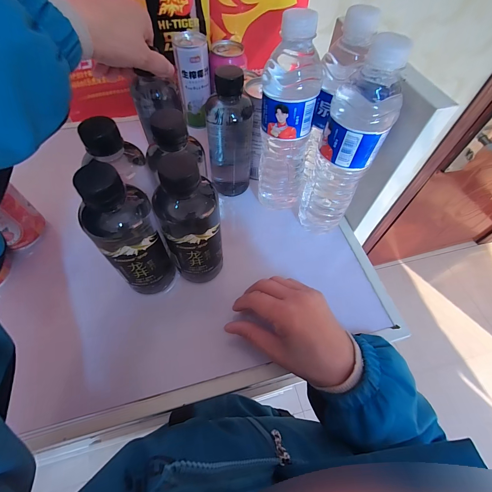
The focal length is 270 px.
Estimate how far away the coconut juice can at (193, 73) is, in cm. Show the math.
Opposite edges: (187, 30), (202, 128)
True size ≈ 16.4 cm
Size in the image = √((202 − 187)² + (128 − 30)²) = 99 px
Depth = focal length × true size / size in the image = 270 × 16.4 / 99 = 44.7 cm
